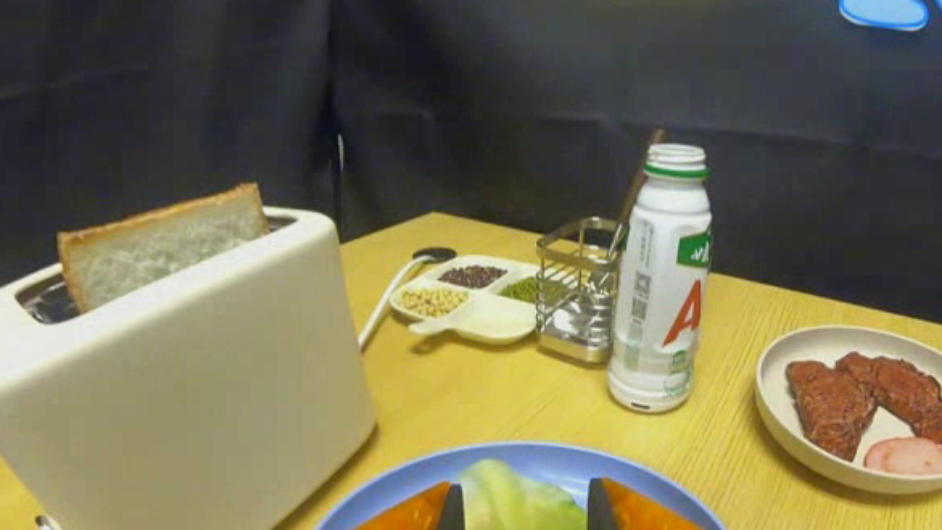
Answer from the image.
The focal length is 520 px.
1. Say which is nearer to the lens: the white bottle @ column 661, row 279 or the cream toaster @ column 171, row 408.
That's the cream toaster.
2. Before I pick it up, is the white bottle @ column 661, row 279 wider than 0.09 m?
No
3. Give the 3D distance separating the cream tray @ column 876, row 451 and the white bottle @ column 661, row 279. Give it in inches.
Roughly 8.3 in in a straight line.
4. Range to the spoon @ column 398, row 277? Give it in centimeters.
It's roughly 53.2 cm from the lens.
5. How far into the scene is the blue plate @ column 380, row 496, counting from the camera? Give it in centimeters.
Approximately 24.3 cm.
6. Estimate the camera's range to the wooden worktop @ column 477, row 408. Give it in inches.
About 14.1 in from the camera.
